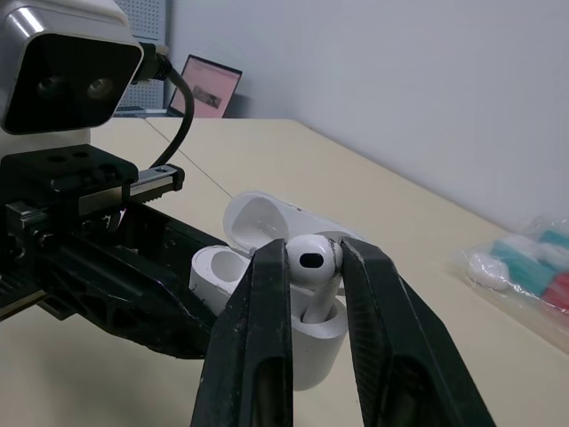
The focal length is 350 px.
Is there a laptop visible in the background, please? Yes, there is an open laptop in the background at the upper left.
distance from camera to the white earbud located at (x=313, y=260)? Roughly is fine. 9 cm
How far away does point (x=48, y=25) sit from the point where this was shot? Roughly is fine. 9 cm
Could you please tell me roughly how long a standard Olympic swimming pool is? A standard Olympic swimming pool is 50 metres long.
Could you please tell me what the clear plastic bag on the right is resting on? The pale tabletop
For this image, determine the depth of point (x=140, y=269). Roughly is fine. 10 cm
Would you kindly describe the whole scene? Two dark gripper fingers hold a white earbud over an open white earbud case, while another robot arm reaches in from the left. They are above a pale table with a plain light wall behind it. An open laptop and a clear plastic bag of colourful items can also be seen.
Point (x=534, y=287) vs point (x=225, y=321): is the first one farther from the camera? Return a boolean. true
